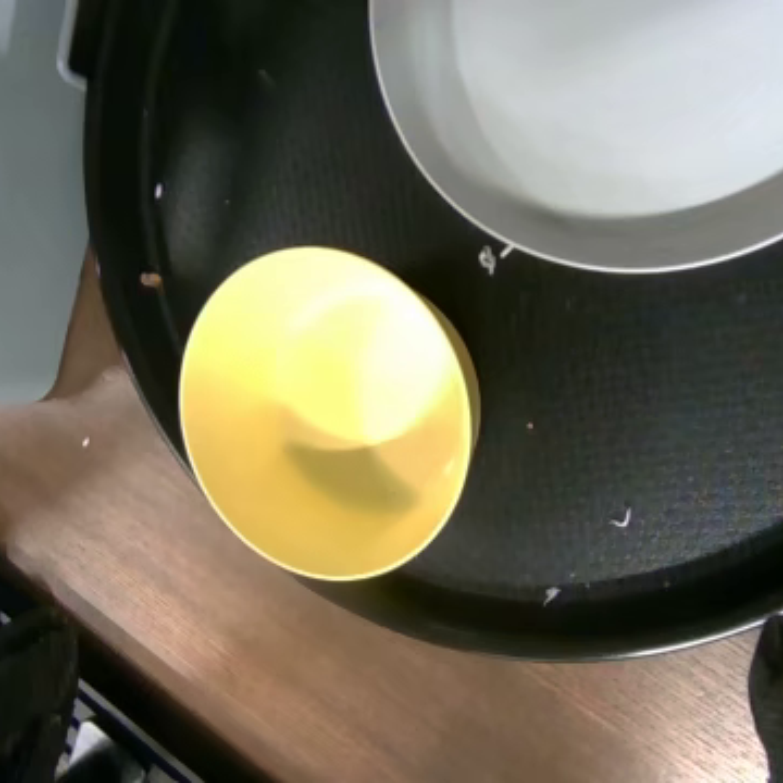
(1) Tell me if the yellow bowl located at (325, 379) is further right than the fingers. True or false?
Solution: False.
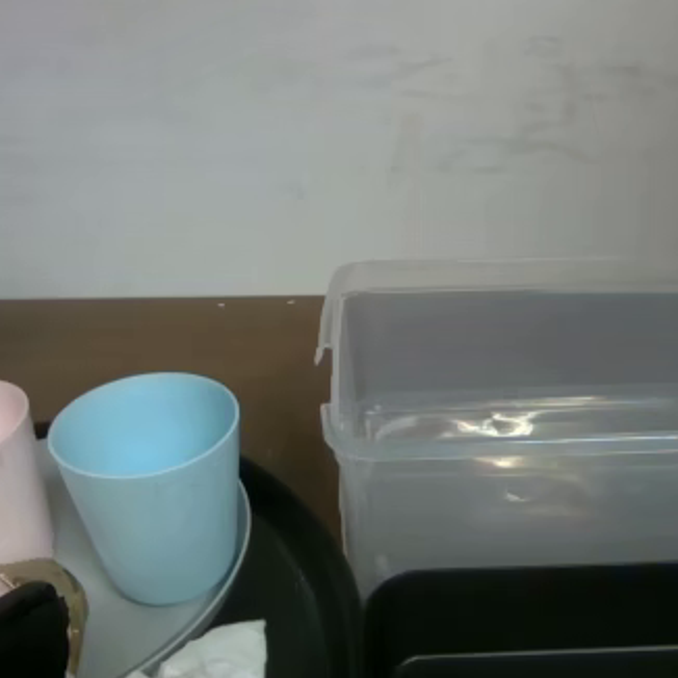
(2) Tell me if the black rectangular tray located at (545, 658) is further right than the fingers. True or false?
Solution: True.
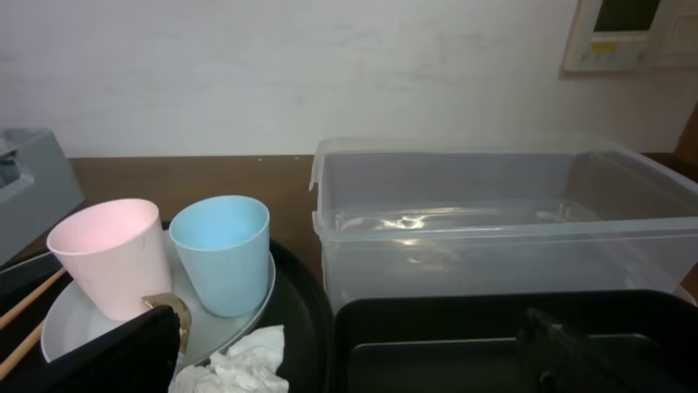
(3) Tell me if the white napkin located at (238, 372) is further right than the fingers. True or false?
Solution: False.
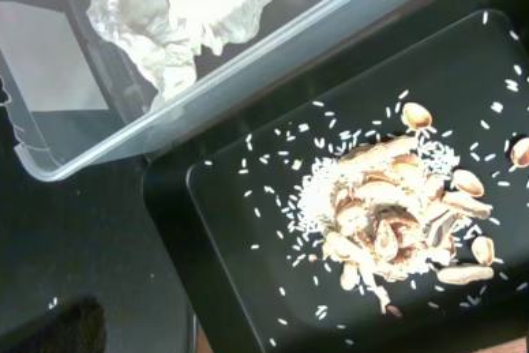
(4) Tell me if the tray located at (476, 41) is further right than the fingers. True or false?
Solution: True.
